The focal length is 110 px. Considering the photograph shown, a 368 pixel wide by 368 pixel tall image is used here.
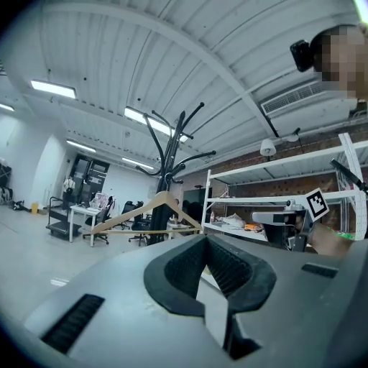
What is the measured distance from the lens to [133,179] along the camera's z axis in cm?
529.9

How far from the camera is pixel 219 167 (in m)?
2.715

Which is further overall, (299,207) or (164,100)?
(164,100)

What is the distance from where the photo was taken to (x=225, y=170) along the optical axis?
249.8cm

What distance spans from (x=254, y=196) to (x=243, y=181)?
0.348 metres

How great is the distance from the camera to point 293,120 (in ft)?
3.044

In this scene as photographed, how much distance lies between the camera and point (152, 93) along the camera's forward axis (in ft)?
5.003

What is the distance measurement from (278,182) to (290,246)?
174.0 cm

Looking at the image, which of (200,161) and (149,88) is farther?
(200,161)

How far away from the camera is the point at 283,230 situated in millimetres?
188

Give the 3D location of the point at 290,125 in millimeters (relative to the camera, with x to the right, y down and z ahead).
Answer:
(1557, -902, 1024)

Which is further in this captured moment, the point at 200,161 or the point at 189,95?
the point at 200,161

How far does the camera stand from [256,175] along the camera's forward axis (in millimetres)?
1443

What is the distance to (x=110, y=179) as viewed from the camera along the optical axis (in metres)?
4.856

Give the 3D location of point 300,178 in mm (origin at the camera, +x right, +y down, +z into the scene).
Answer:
(1695, -88, 1043)

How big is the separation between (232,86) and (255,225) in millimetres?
1836

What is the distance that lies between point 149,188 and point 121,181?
1461 mm
